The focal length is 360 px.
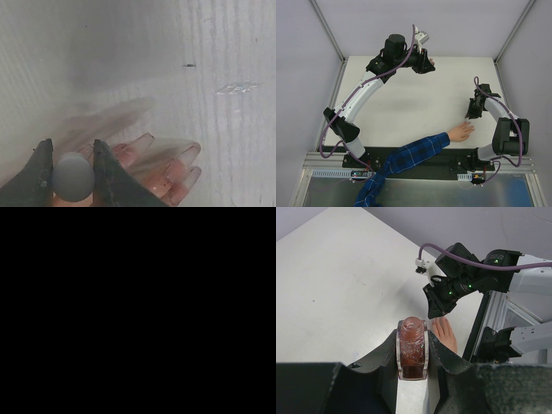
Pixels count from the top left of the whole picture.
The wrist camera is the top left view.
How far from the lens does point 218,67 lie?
160mm

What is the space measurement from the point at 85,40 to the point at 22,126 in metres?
0.06

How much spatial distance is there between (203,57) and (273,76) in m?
0.03

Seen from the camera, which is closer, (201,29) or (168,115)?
(201,29)

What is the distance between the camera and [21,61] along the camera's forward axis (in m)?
0.16

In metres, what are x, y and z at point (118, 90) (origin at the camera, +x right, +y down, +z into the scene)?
(-0.009, -0.006, 0.169)

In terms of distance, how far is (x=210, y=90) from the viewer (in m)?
0.17

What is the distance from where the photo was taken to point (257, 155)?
7.47 inches

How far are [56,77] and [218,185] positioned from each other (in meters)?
0.11

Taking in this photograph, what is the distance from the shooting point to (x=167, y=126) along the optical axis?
0.18 m

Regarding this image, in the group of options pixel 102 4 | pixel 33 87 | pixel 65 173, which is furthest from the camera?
pixel 33 87

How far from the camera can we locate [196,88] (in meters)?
0.17

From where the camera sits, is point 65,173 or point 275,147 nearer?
point 65,173

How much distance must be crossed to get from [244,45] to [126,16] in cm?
4.9

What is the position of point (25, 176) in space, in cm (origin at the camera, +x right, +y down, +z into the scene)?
(-3.2, 2.1, 9.9)

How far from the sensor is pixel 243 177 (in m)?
0.20

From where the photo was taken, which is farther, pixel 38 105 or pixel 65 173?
pixel 38 105

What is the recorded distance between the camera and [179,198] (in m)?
0.19

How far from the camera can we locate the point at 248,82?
0.16 metres

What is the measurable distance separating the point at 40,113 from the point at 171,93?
0.07m

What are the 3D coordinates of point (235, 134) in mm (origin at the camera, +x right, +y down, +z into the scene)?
(46, 15, 182)

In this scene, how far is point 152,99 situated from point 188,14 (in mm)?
44

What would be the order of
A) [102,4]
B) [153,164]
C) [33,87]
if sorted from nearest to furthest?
[102,4], [33,87], [153,164]
